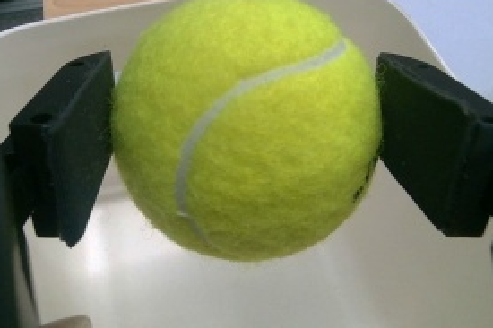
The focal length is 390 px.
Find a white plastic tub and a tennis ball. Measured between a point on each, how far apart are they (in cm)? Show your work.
White plastic tub: pixel (388, 275), depth ≈ 20.5 cm
Tennis ball: pixel (246, 124), depth ≈ 8.2 cm
Gap in the image plane ≈ 12.0 cm
Depth gap = 20.5 - 8.2 = 12.3 cm
Total distance = √(gap in the image plane² + depth gap²) = √(12.0² + 12.3²) = 17.2 cm
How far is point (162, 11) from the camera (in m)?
0.154
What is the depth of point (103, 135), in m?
0.100
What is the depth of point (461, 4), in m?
0.360
